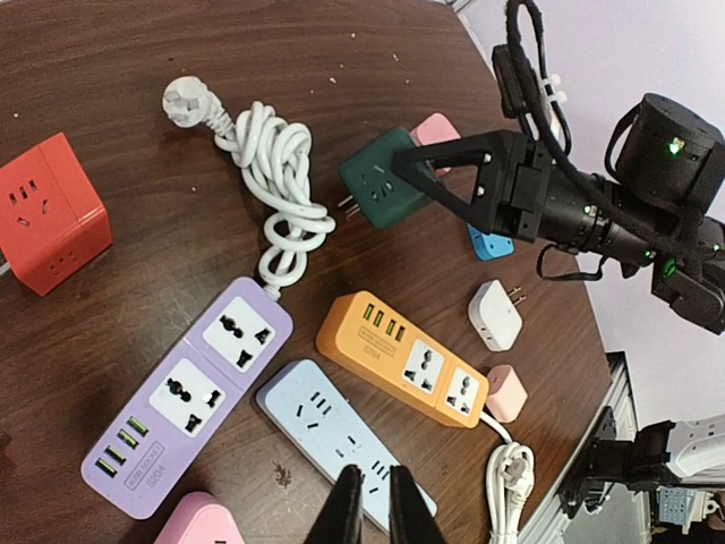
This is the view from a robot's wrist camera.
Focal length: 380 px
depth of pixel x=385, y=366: 0.269 metres
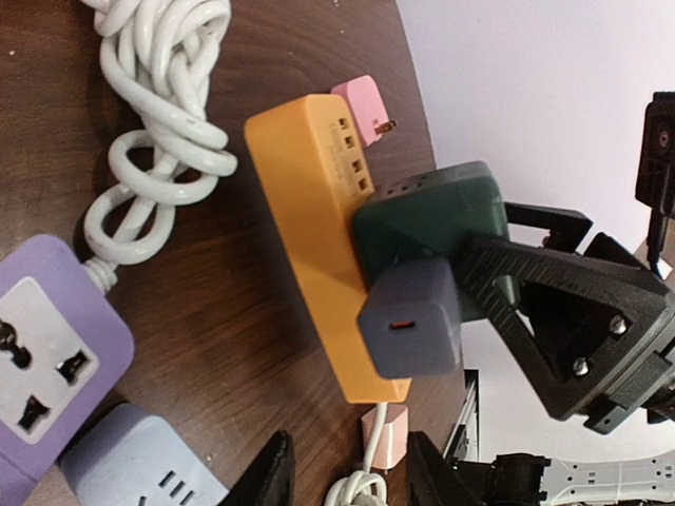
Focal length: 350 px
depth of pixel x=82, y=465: 0.076 metres
